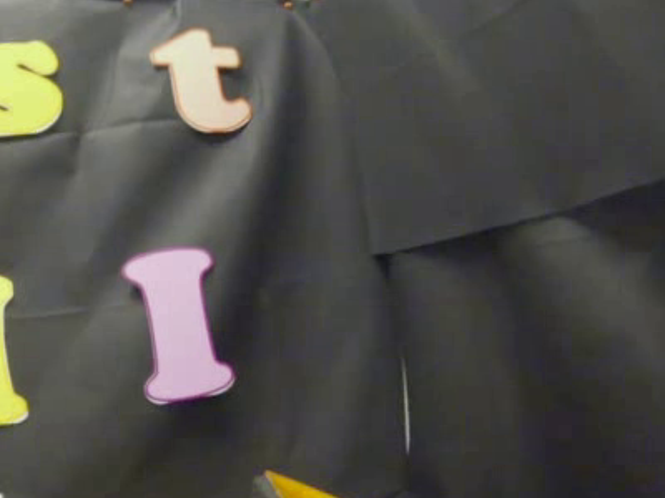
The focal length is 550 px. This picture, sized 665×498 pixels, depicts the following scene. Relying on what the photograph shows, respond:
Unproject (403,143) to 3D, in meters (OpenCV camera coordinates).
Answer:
(0.154, -0.232, 1.058)

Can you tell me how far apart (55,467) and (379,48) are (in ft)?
3.615

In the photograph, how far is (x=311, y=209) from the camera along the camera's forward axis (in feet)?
3.609

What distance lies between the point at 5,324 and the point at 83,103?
0.513m

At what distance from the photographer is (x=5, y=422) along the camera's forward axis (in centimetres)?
71.5

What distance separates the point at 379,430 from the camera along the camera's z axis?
106.9cm

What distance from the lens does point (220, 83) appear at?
42.32 inches

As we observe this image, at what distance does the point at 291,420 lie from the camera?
1001 mm

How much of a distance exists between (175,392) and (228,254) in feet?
0.985

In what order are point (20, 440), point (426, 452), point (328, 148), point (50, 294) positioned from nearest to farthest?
point (20, 440), point (50, 294), point (426, 452), point (328, 148)

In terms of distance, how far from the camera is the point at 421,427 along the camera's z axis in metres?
1.051

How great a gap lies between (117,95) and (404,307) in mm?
753

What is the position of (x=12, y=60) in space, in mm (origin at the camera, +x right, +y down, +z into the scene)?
(-592, -448, 863)

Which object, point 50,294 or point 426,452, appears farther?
point 426,452

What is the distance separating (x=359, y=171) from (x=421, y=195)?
0.650 feet

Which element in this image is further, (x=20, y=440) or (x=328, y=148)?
(x=328, y=148)

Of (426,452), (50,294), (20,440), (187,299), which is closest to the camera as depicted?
(20,440)

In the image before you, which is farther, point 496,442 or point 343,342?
point 343,342

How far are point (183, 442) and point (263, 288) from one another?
0.360 meters

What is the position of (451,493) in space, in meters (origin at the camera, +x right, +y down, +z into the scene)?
(0.287, 0.521, 0.956)

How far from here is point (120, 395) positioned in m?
0.818

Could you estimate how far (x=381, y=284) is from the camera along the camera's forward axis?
1.133 meters

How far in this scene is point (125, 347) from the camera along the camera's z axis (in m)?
0.841
